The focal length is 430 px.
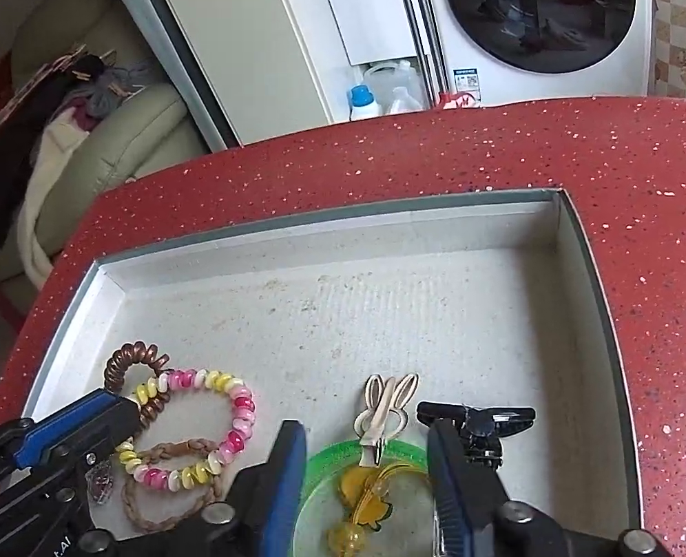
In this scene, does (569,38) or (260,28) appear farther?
(569,38)

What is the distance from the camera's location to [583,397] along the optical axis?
0.449 feet

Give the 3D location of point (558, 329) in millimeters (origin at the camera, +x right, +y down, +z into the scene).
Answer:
(92, 20, 164)

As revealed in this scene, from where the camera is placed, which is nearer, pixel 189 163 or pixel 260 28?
pixel 189 163

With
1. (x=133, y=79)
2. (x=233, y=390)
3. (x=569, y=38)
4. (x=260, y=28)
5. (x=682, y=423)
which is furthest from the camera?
(x=133, y=79)

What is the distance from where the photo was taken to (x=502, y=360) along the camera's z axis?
164 mm

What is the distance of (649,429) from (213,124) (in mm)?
1112

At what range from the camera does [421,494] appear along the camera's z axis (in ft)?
0.449

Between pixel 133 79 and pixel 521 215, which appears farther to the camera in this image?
pixel 133 79

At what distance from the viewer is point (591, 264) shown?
14.1 cm

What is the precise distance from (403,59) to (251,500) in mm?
1252

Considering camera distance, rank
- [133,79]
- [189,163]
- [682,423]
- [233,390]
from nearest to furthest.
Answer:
[682,423], [233,390], [189,163], [133,79]

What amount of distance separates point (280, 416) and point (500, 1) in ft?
3.626

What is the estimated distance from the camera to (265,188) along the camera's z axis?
1.019 ft

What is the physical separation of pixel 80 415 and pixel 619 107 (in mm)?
399

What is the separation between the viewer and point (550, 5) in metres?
0.815

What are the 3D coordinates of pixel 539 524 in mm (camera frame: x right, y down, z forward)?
(38, 46, 65)

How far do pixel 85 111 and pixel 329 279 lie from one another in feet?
3.341

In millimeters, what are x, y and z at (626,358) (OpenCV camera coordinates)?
(119, 31, 147)

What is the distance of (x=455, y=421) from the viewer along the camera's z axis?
13.7 centimetres

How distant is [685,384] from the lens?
0.130 metres

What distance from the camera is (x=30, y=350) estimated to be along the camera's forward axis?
295 millimetres

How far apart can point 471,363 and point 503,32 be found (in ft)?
3.544
